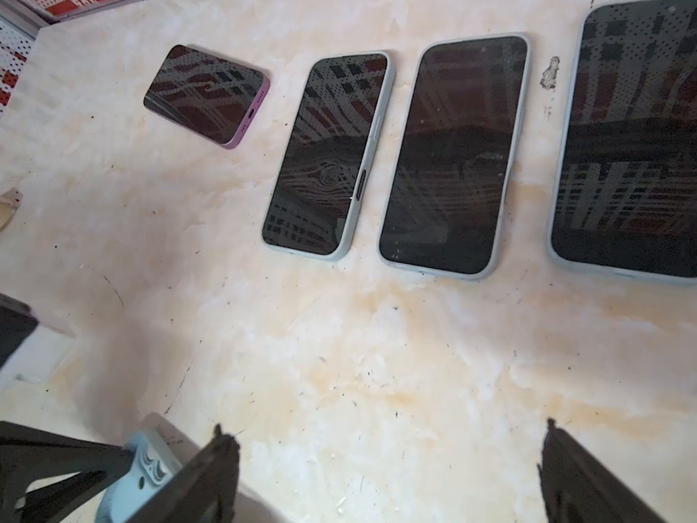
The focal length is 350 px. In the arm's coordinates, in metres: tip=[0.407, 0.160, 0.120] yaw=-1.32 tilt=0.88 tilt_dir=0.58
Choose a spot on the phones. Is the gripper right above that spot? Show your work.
Phones: at (449, 158)
Spot straight below the gripper: (456, 431)
Error right in the picture ≈ 0.009 m, ignoring height (the point only appears left of the landing spot because of the viewpoint)
Error up in the picture ≈ 0.145 m
Picture right, in the arm's axes = (cos(yaw), sin(yaw)) = (cos(-1.32), sin(-1.32)) = (0.248, -0.969)
Picture up, in the arm's axes = (-sin(yaw), cos(yaw)) = (0.969, 0.248)
Move = error right × picture right + error up × picture up = 0.009 × (0.248, -0.969) + 0.145 × (0.969, 0.248) = (0.143, 0.027) m
Goal = tip + move = (0.407, 0.160) + (0.143, 0.027) = (0.550, 0.187) m
Length of the move = √(0.143² + 0.027²) = 0.146 m
Lined up (within 0.02 m)? 0.146 ≥ 0.02, so no
